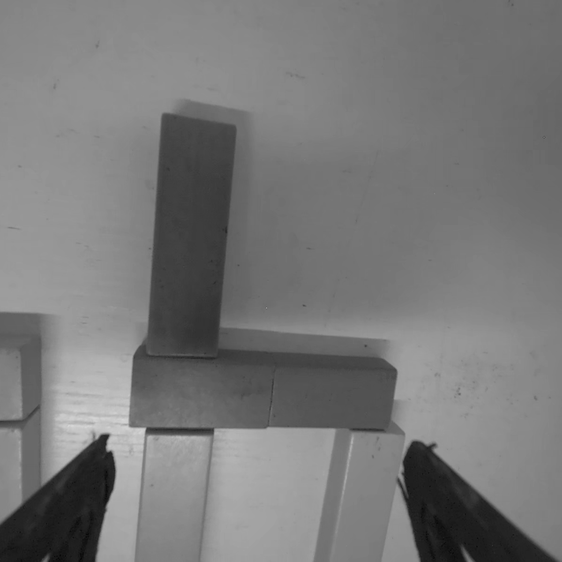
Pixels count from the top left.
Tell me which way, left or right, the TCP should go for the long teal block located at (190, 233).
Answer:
Hmm, left.
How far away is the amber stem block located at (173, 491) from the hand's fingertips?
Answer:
6.4 cm in a straight line.
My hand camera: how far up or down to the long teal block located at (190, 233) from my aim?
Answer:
4.7 cm up in the tool frame.
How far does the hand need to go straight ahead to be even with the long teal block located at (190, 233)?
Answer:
Still 5.7 cm.
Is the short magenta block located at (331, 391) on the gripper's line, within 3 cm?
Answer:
nope
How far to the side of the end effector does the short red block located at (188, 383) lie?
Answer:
For the short red block located at (188, 383): 2.5 cm to the left.
